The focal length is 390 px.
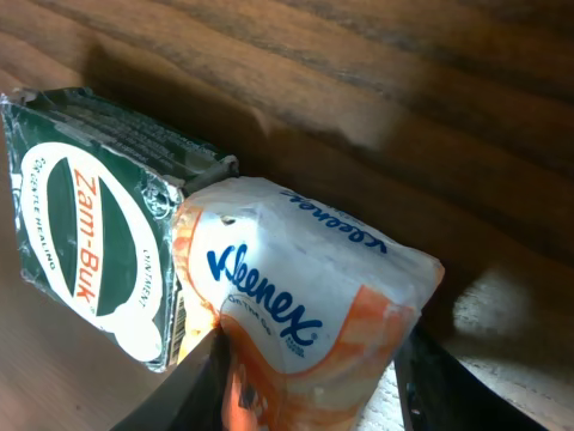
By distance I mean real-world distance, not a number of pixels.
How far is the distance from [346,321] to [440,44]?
5.4 centimetres

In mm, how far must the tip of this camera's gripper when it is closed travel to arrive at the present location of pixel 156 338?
38

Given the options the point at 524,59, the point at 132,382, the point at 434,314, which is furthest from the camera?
the point at 132,382

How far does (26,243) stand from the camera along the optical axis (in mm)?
121

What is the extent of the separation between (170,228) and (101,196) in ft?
0.076

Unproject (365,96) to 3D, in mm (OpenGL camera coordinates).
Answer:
(16, 25, -80)

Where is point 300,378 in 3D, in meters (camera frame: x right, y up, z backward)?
(0.003, -0.031, -0.075)

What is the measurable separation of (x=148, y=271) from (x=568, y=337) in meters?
0.093

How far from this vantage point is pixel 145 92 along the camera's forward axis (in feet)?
0.358

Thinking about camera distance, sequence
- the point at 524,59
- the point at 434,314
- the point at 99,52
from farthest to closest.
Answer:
1. the point at 99,52
2. the point at 434,314
3. the point at 524,59

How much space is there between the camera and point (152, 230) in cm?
9.0

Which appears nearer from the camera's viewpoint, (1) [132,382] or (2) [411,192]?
(2) [411,192]

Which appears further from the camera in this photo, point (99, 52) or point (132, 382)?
point (132, 382)

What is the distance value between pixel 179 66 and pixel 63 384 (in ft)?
0.596

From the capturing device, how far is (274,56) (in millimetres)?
87

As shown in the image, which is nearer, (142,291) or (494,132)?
(494,132)

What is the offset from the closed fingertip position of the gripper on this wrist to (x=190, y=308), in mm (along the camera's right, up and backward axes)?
(-26, 13, 6)

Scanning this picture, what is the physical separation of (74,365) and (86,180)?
132 millimetres

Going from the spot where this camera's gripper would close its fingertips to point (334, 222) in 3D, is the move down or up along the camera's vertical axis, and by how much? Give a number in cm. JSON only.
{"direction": "up", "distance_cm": 3.3}

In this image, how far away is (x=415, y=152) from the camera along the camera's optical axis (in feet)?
0.258

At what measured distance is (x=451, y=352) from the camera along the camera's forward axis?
0.089 metres

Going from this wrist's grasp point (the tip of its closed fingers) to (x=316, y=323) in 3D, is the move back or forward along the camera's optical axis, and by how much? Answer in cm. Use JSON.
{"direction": "back", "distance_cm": 2.3}

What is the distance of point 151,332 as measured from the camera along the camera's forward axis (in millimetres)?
102

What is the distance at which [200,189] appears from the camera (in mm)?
86

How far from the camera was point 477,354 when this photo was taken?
86 millimetres

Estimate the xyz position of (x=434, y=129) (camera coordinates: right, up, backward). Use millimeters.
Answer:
(29, 17, -75)

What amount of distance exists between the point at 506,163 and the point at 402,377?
0.046 meters
